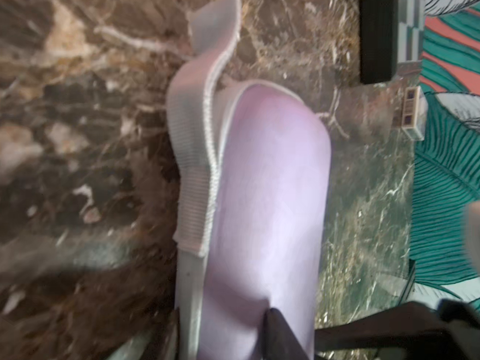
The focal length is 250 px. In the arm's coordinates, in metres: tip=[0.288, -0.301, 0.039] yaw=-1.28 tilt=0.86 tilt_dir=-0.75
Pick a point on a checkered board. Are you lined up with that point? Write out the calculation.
Checkered board: pixel (409, 15)
Where the gripper would land if lowered vertically: (219, 319)
Gap right in the image ≈ 0.268 m
Gap up in the image ≈ 0.198 m
Image right, in the arm's axes = (cos(yaw), sin(yaw)) = (cos(-1.28), sin(-1.28)) = (0.287, -0.958)
Image up, in the arm's axes = (-sin(yaw), cos(yaw)) = (0.958, 0.287)
Move = gap right · image right + gap up · image up = 0.268 · (0.287, -0.958) + 0.198 · (0.958, 0.287) = (0.267, -0.200) m
New position = tip + move = (0.288, -0.301) + (0.267, -0.200) = (0.555, -0.501) m
Length of the move = √(0.267² + (-0.200)²) = 0.334 m
Lined up (within 0.02 m)? 0.334 ≥ 0.02, so no
